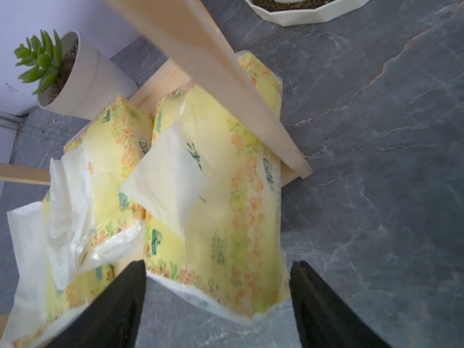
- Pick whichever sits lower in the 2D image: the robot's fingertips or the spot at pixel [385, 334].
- The spot at pixel [385, 334].
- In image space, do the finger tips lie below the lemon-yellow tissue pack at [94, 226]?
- Yes.
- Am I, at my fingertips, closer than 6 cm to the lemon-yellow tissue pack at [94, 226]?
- No.
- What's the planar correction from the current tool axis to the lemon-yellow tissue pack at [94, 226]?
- Left: 9.7 cm, then down: 3.3 cm.
